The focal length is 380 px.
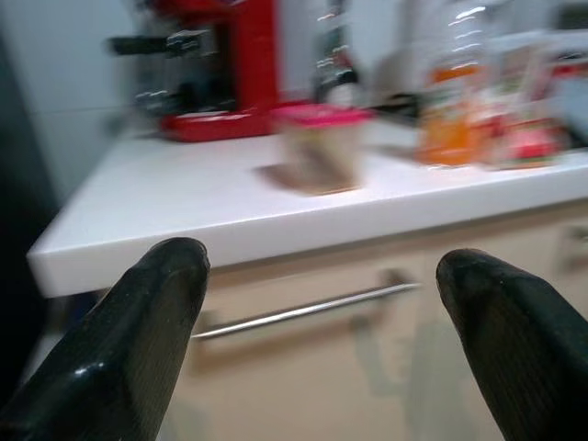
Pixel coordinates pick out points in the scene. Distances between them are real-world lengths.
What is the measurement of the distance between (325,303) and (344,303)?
0.060ft

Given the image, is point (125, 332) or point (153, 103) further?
point (153, 103)

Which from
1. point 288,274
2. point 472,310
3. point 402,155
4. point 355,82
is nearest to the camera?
point 472,310

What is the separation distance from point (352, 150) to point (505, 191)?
0.16 meters

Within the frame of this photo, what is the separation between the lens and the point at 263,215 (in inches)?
11.39

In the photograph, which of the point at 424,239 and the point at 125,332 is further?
the point at 424,239

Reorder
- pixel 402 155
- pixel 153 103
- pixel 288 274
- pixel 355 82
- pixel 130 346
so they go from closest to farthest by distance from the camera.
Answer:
pixel 130 346 → pixel 288 274 → pixel 402 155 → pixel 153 103 → pixel 355 82

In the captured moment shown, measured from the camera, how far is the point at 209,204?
313 millimetres

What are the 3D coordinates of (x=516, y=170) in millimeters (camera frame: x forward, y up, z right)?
(373, 50, 219)

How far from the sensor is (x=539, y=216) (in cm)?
40.1

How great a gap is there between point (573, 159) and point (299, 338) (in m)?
0.35

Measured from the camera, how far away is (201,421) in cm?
34.5

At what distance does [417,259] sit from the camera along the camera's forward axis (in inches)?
14.31

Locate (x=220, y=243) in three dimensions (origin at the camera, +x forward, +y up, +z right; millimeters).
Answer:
(278, -18, -57)

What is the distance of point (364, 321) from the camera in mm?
369

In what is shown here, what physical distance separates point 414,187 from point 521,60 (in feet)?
0.55

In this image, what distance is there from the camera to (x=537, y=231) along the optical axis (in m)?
0.41

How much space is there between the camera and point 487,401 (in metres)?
0.08

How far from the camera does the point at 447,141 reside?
1.234 feet

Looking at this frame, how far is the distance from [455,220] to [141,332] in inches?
13.08

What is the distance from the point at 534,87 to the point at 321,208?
24.2 cm

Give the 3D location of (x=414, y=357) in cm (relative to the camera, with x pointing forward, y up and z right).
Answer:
(42.0, -15.5, 13.2)

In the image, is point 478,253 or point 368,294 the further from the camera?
point 368,294
